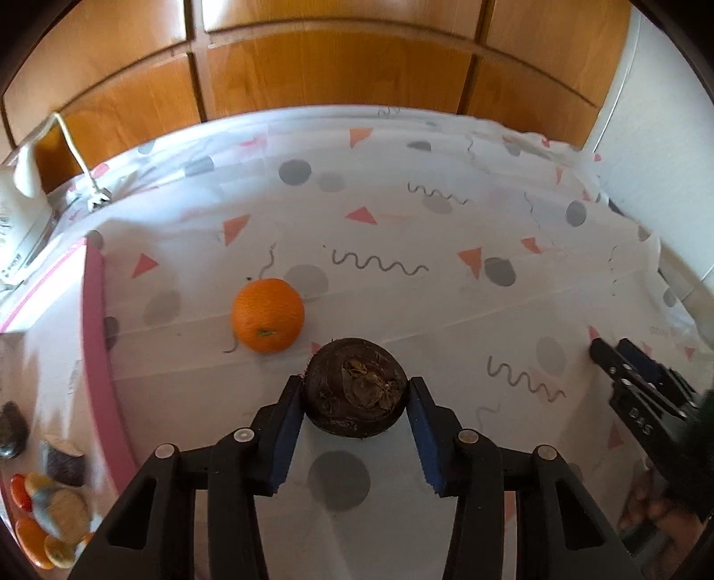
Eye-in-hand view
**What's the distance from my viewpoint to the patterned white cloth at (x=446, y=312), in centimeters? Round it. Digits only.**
17

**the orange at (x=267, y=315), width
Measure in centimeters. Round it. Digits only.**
4

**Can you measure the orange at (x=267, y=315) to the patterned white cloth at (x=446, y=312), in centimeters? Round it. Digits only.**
11

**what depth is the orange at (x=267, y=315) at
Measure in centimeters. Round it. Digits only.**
12

